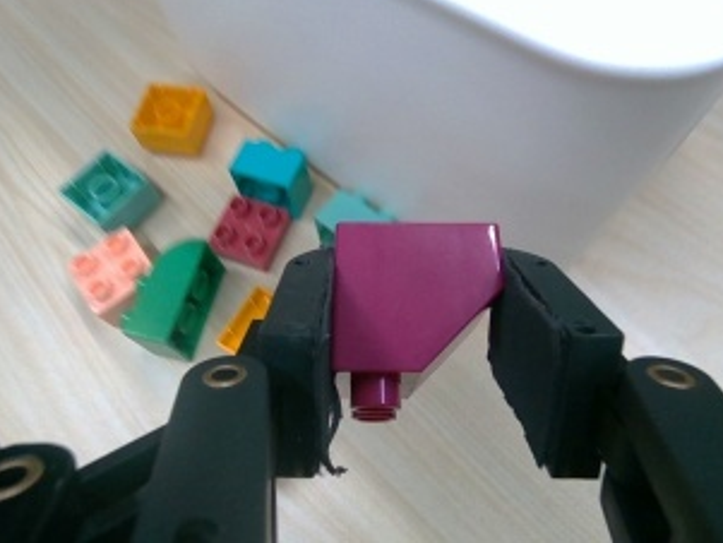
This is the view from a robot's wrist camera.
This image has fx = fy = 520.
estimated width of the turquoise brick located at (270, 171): 1.5 inches
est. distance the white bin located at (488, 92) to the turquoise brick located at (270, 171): 5.2 inches
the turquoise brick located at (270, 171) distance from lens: 9.5 inches
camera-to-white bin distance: 5.2 inches
